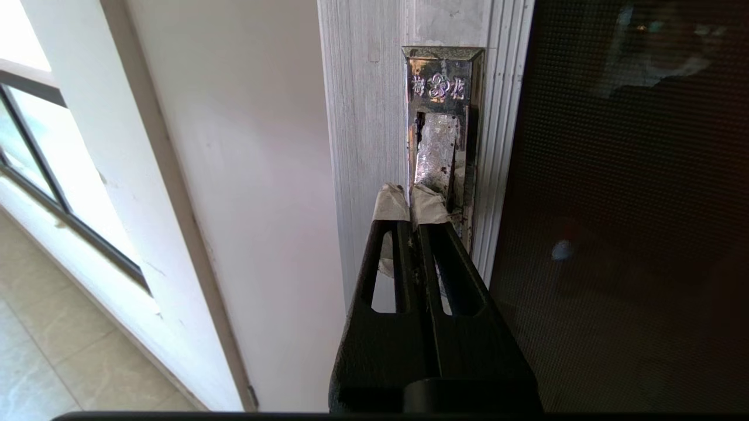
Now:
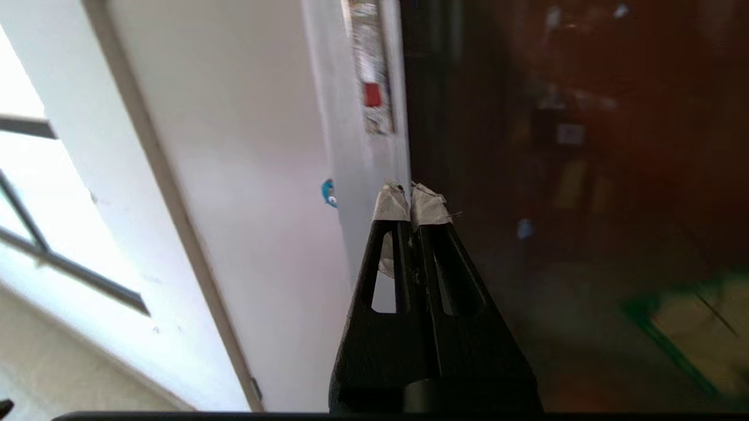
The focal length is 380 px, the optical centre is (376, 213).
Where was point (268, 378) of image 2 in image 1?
[267, 390]
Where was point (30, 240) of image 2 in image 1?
[53, 198]
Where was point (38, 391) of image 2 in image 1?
[49, 348]
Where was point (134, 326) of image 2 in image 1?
[141, 303]
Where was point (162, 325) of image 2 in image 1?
[165, 314]
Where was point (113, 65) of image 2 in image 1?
[120, 40]
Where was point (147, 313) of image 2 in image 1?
[151, 296]
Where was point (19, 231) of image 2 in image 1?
[44, 188]
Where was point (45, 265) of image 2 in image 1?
[65, 227]
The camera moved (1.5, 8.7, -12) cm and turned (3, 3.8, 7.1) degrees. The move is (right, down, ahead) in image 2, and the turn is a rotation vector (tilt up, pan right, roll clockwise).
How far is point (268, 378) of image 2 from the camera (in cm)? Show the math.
Same point in image 1: (267, 390)
Lens distortion: small
Corrected for the turn = (267, 390) rotated by (-3, -3.8, -7.1) degrees = (261, 433)
Parallax in y = 433 - 378 = 55 px
Pixels from centre = 433 - 213 = 220 px
Depth = (focal length * move down - pixels from centre * move ahead) / parallax = (380 * 8.7 - 220 * (-12)) / 55 = (3306 - (-2640)) / 55 = 5946 / 55 = 108.1 cm
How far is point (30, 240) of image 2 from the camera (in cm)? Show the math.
Same point in image 1: (53, 198)
Lens distortion: small
Corrected for the turn = (53, 198) rotated by (-3, -3.8, -7.1) degrees = (8, 262)
Parallax in x = 8 - 30 = -22 px
Pixels from centre = 8 - 376 = -368 px
Depth = (focal length * move right - pixels from centre * move ahead) / parallax = (380 * 1.5 - (-368) * (-12)) / (-22) = (570 - 4416) / (-22) = -3846 / (-22) = 174.8 cm
